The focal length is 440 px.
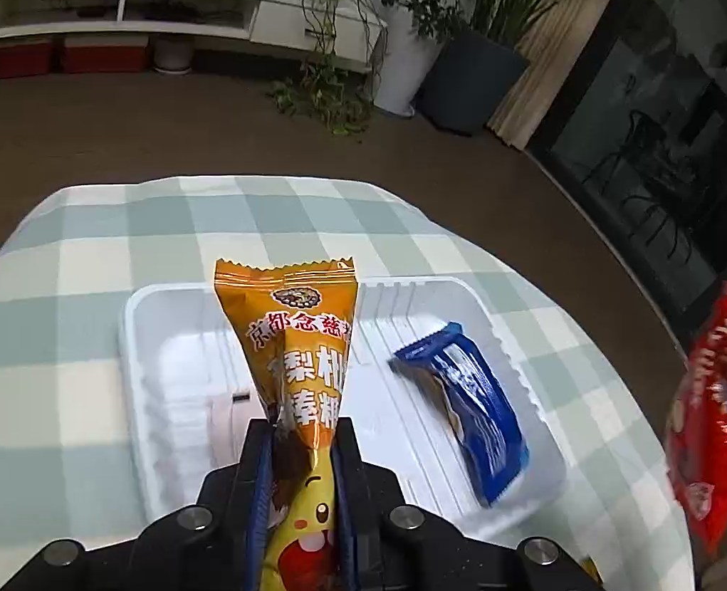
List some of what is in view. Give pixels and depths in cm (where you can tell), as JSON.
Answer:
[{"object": "red packet", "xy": [725, 406]}, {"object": "orange snack packet", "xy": [295, 357], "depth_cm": 11.6}, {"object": "blue packet", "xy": [470, 406], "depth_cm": 28.3}, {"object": "white tray", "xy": [149, 328], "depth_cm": 24.1}]

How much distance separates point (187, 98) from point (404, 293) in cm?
141.6

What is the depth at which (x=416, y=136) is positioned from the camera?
1873 mm

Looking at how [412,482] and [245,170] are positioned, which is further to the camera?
[245,170]

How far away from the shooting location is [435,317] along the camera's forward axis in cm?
37.0

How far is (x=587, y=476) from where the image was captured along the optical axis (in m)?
0.323

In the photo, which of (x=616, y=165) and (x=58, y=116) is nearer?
(x=58, y=116)

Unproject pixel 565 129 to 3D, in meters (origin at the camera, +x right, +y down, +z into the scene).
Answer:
(1.280, -1.026, 2.403)

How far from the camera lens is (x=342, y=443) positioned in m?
0.106

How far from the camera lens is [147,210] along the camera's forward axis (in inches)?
12.72

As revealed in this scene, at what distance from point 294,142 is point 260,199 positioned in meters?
1.128

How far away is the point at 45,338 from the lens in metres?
0.215

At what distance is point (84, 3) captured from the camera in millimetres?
1154

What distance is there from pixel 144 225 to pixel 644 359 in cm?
185.1

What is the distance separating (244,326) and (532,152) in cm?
273.7

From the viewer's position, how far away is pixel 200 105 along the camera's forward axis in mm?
1378

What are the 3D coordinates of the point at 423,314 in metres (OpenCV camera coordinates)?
(0.050, 0.015, 0.366)

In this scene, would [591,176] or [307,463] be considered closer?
[307,463]
